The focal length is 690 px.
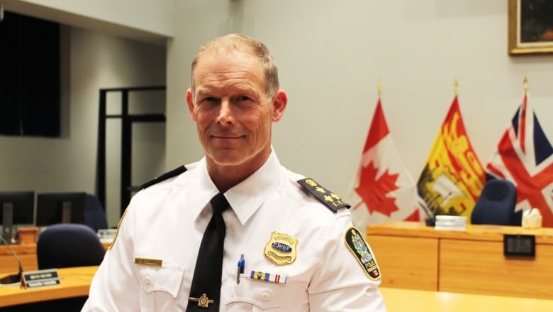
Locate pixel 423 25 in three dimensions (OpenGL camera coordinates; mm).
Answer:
(1454, 1282, -6801)

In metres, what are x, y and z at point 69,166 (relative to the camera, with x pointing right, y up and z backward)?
(-2.87, -0.15, -9.55)

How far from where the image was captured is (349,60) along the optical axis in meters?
7.13

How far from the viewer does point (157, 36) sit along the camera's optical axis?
26.4ft

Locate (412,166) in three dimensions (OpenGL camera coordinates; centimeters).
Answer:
(134, -10, -677)

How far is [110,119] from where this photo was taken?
9.99 metres

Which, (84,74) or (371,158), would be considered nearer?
(371,158)

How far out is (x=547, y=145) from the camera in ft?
19.6

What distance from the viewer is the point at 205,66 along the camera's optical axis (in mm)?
1477

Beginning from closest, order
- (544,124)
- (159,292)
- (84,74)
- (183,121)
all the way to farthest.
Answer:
(159,292), (544,124), (183,121), (84,74)

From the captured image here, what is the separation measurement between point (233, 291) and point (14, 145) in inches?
314

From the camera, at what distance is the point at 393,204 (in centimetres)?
650

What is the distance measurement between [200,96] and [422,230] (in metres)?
3.49

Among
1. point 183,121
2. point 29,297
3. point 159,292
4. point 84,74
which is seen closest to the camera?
point 159,292

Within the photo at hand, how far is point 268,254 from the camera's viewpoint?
4.82 feet

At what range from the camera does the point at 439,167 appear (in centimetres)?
632

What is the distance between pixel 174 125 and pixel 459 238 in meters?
4.35

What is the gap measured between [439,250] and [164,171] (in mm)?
5806

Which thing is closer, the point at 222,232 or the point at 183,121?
the point at 222,232

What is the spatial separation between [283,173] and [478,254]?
3268mm

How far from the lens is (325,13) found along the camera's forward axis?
7305mm

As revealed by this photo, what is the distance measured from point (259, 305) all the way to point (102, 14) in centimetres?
618

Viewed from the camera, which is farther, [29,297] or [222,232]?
[29,297]
